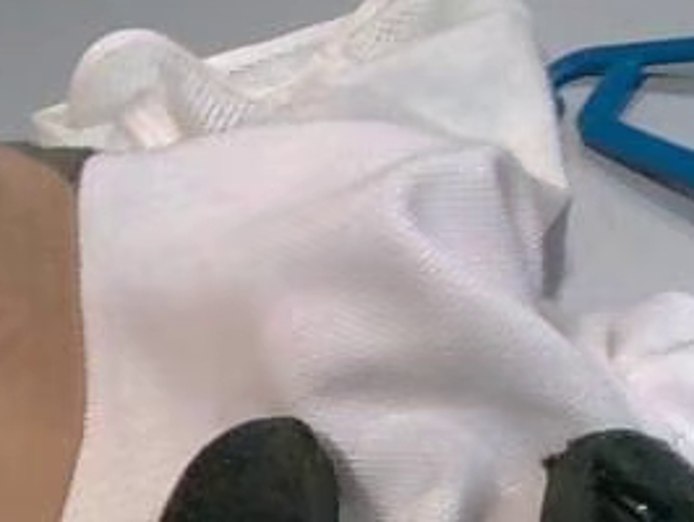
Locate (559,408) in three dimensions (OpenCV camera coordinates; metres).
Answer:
(0.021, 0.015, 0.105)

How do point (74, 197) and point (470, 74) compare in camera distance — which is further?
point (470, 74)

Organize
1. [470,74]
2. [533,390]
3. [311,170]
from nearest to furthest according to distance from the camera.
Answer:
[533,390] → [311,170] → [470,74]

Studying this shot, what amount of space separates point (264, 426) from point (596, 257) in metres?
0.12

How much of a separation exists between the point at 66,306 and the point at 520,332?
0.06 meters

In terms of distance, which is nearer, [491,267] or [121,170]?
[491,267]

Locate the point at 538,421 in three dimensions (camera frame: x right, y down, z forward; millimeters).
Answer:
(19, 16, 106)

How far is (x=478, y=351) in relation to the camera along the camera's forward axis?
0.346 feet

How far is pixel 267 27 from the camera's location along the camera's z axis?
359mm

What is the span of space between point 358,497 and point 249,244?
3.4 centimetres

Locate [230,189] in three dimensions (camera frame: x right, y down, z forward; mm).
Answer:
(-14, -9, 133)

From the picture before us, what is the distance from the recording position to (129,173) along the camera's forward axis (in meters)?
0.14

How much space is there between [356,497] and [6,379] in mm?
52

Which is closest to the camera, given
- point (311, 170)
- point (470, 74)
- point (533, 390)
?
point (533, 390)

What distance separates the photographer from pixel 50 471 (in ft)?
0.41

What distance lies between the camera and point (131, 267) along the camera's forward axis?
0.13 meters

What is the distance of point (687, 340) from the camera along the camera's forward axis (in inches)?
5.65

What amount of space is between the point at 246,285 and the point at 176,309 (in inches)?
0.43

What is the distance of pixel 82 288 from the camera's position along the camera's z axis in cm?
13.3

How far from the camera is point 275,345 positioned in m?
0.12

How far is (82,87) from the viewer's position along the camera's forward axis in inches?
11.52

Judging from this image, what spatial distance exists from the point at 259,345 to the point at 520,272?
0.098ft

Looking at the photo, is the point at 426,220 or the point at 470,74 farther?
the point at 470,74
